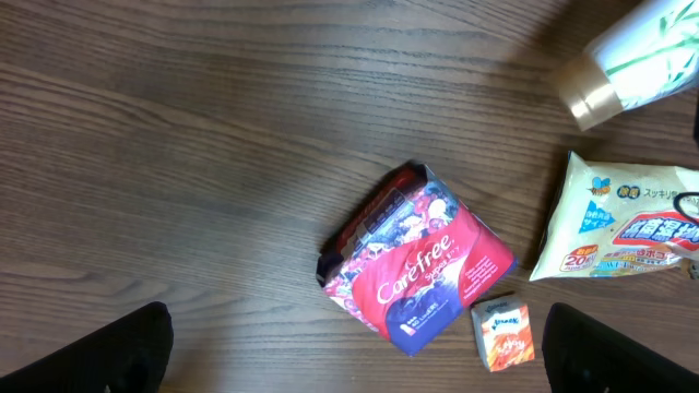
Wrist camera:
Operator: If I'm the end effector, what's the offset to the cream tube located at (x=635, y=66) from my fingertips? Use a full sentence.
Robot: I can touch the cream tube located at (x=635, y=66) with my fingertips by moving 0.181m to the right, 0.049m up and 0.167m forward.
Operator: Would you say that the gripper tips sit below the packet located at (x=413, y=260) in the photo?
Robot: Yes.
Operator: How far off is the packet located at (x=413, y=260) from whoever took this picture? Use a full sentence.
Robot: The packet located at (x=413, y=260) sits 0.277m from the camera.
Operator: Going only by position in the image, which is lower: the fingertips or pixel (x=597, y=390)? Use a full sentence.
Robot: In the image, pixel (x=597, y=390) appears lower than the fingertips.
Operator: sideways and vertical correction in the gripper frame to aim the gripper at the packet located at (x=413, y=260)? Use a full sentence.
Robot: The alignment correction needed for the packet located at (x=413, y=260) in gripper coordinates is 0.049m to the right and 0.094m down.
